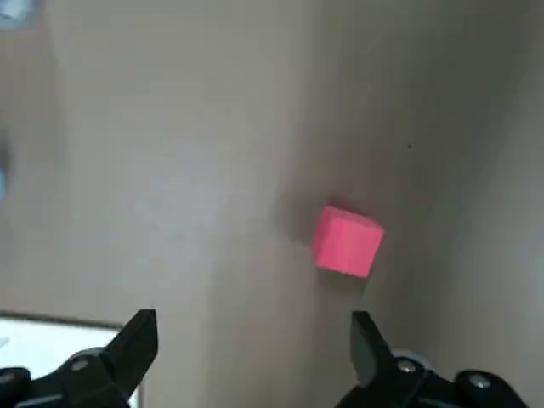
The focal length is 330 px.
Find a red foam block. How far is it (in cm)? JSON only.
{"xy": [347, 241], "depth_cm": 35.7}
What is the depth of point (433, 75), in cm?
38.0
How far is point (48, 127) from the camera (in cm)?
39.0
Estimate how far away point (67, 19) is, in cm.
36.4
